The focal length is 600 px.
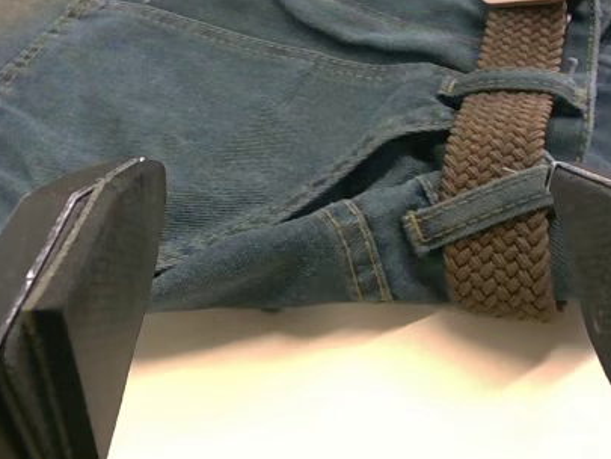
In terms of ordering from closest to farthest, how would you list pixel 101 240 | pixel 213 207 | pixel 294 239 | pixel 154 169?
pixel 101 240 < pixel 154 169 < pixel 294 239 < pixel 213 207

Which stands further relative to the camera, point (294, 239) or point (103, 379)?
point (294, 239)

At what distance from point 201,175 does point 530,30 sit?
0.507 ft

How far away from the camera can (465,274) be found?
7.41 inches

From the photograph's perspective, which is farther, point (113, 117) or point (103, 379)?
point (113, 117)

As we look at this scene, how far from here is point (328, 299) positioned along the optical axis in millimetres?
192

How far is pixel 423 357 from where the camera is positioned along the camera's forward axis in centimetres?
18.8

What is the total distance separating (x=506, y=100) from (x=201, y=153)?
0.125 meters

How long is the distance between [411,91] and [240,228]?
0.103m

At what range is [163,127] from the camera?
0.855 ft

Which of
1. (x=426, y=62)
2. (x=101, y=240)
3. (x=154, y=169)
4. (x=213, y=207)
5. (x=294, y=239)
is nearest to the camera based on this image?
(x=101, y=240)

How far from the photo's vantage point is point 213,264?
7.41 inches

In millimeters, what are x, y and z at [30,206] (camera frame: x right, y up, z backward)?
(-33, 3, -71)

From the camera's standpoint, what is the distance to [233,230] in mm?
217

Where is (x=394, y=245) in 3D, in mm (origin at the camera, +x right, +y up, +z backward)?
(29, -5, -195)

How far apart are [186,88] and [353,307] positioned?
0.457 ft

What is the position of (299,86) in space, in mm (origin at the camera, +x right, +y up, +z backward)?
(-3, 66, -269)

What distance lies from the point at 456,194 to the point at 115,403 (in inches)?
5.63

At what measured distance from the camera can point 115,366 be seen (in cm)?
7.4

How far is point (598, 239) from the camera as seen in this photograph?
8.5cm

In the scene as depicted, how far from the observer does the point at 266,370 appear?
0.621 ft

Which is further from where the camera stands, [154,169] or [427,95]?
[427,95]
